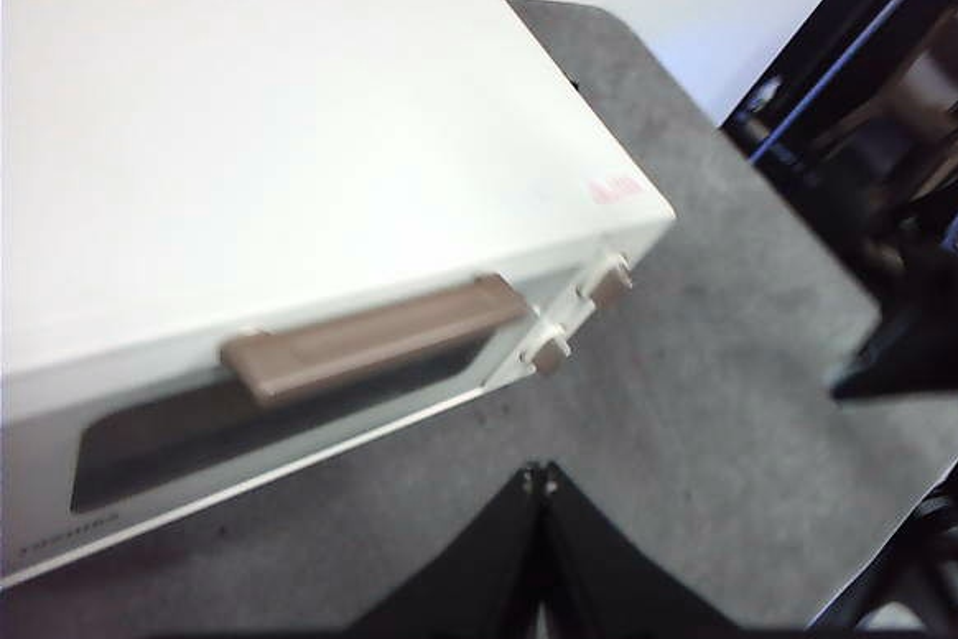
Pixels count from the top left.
the beige handle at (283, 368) distance (gripper tips) (cm) ... 16.5
